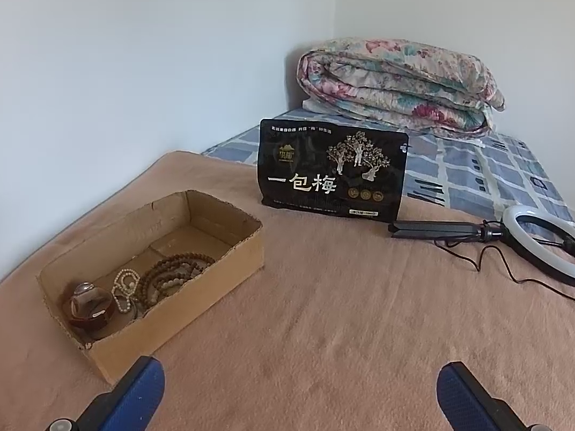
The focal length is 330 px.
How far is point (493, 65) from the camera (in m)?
1.126
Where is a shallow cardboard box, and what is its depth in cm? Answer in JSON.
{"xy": [208, 289], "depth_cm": 34.8}
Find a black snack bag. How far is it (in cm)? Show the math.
Pixel: (333, 170)
Edge pixels: (257, 157), (404, 178)
Apparent size = sqrt((404 - 257)**2 + (178 - 157)**2) = 148 px
True size ~ 23.6 cm
Depth = focal length * true size / apparent size = 330 * 23.6 / 148 = 52.6 cm
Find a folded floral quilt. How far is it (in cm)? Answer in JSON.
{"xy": [403, 84], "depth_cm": 98.1}
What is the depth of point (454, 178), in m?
0.745
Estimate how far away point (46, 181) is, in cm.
43.5
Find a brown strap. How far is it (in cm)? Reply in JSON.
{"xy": [89, 309], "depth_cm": 32.9}
